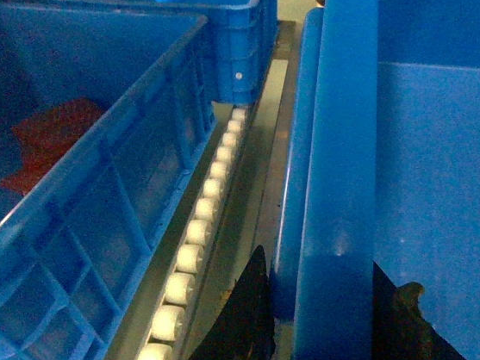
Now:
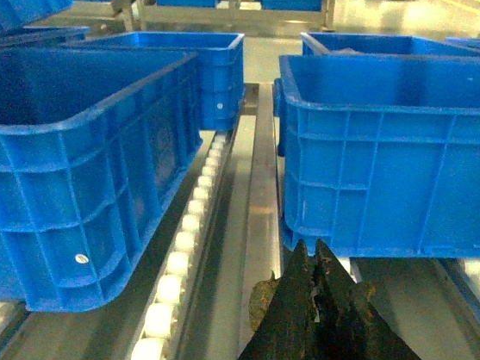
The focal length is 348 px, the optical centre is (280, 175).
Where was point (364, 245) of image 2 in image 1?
hidden
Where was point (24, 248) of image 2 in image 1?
out of view
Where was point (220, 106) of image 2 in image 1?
[238, 76]
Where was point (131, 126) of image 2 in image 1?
[91, 190]
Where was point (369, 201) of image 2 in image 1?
hidden
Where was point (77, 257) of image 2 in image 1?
out of view
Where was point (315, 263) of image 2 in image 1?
on the gripper
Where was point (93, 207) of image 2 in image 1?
[35, 324]
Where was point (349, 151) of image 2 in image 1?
hidden
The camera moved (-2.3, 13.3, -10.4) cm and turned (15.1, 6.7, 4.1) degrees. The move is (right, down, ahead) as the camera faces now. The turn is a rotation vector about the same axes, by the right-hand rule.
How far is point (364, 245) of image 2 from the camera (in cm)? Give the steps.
In image 1: hidden, so can't triangulate
Estimated depth ≈ 34.9 cm
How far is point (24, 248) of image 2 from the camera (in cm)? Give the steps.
In image 1: out of view, so can't triangulate
Estimated depth ≈ 26.0 cm
